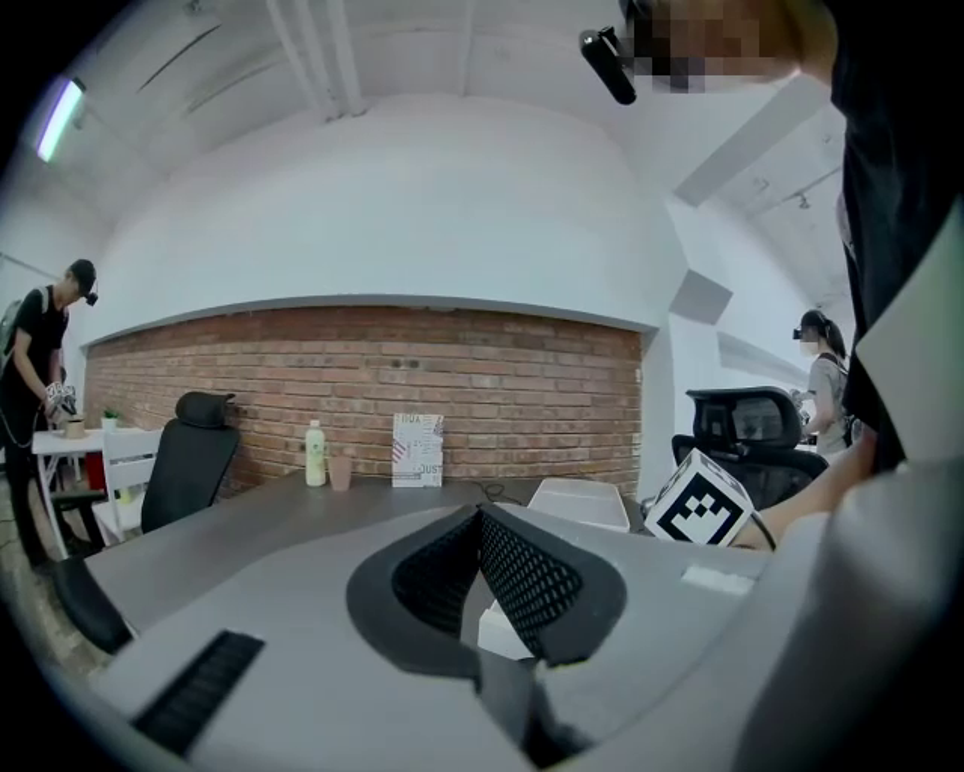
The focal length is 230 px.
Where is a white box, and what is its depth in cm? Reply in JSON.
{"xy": [416, 438], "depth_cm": 76.6}
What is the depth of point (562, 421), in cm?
94.1
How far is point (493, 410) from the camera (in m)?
0.91
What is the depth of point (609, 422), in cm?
96.9
